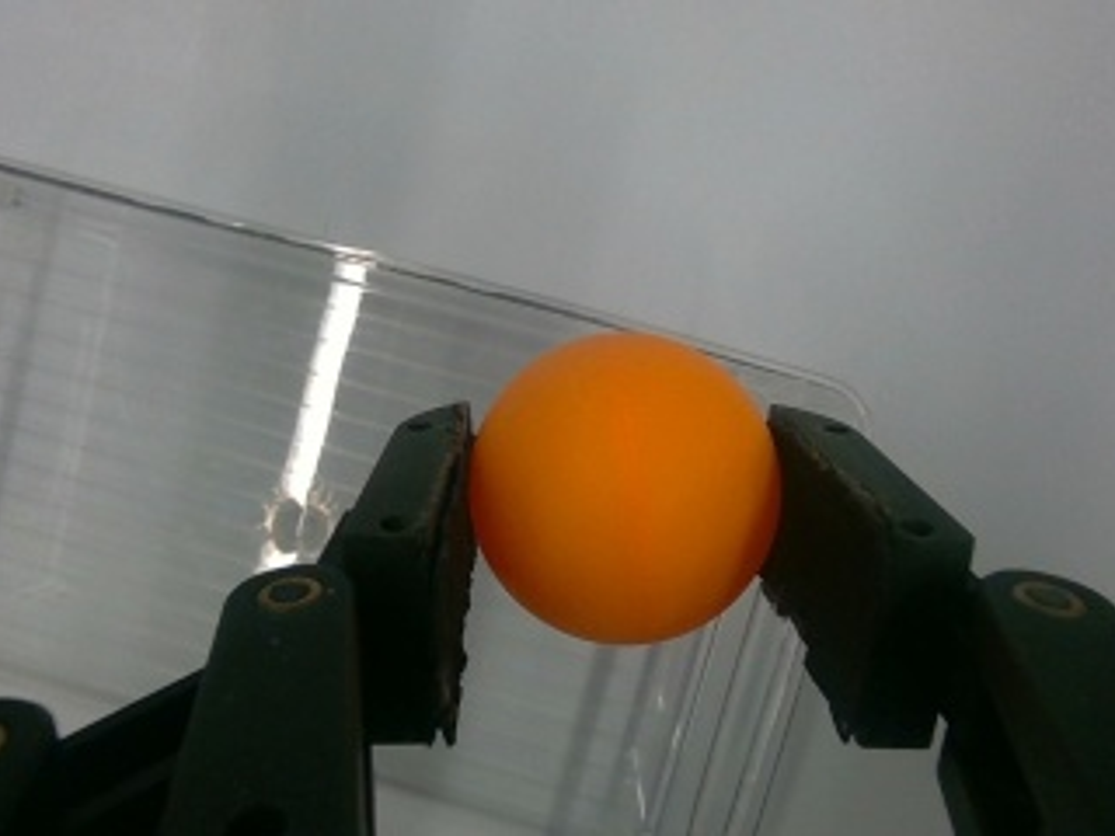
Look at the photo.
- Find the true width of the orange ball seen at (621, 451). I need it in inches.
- 1.4in
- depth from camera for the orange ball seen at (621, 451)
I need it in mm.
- 79mm
